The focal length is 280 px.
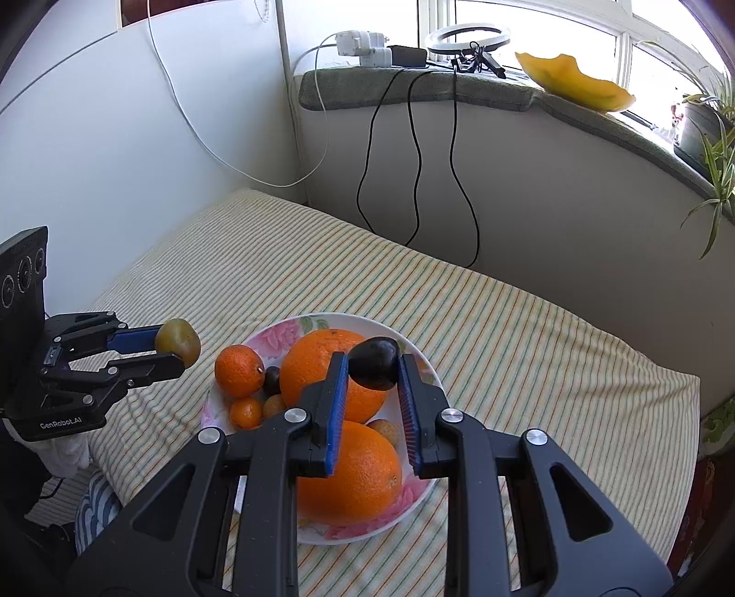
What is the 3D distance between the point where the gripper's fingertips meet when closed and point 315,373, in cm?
5.1

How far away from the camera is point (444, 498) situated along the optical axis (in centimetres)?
15.6

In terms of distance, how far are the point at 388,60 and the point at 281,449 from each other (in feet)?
1.67

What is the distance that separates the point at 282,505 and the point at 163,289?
38.2 cm

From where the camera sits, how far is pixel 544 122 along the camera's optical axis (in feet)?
0.84

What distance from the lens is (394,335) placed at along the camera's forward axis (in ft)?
0.72

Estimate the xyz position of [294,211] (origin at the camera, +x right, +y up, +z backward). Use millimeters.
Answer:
(-113, 121, -404)

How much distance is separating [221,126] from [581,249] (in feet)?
2.07

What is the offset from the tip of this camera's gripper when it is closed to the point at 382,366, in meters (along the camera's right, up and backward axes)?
(0.005, 0.004, 0.011)

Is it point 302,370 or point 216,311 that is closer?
point 302,370

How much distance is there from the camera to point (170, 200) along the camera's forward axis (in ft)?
1.26

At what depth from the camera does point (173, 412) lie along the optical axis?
200 millimetres

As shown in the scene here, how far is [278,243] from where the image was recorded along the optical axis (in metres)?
0.35

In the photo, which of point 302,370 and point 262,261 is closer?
point 302,370

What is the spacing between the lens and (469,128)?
1.055ft

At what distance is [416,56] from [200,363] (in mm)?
546

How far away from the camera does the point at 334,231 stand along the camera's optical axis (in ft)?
1.18

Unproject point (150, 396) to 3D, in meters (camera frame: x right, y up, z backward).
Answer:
(-0.222, -0.107, -0.209)

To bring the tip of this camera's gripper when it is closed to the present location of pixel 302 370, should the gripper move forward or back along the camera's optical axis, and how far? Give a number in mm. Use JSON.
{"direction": "forward", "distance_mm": 39}

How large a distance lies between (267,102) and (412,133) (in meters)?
0.31

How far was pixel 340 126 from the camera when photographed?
44.0cm

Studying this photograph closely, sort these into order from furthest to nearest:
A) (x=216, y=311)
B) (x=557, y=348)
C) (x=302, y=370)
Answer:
(x=216, y=311), (x=557, y=348), (x=302, y=370)

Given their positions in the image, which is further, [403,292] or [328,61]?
[328,61]

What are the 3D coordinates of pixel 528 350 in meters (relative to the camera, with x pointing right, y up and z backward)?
(0.149, -0.055, -0.230)

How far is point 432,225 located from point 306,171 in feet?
1.04

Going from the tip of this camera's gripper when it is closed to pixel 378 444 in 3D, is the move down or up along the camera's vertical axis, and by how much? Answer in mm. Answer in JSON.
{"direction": "down", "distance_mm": 41}

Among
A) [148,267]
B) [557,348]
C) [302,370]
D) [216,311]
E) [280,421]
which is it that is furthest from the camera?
[148,267]
